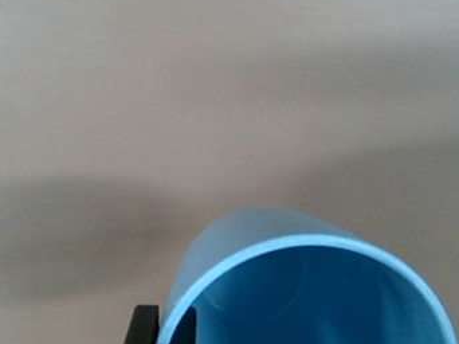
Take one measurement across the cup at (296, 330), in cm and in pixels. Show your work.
True span ≈ 7.6 cm
Endpoints: (163, 324), (456, 339)
Span in pixels = √((456 - 163)² + (339 - 324)²) = 293 px
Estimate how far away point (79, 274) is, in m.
0.328
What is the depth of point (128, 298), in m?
0.334
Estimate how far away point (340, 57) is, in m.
0.306
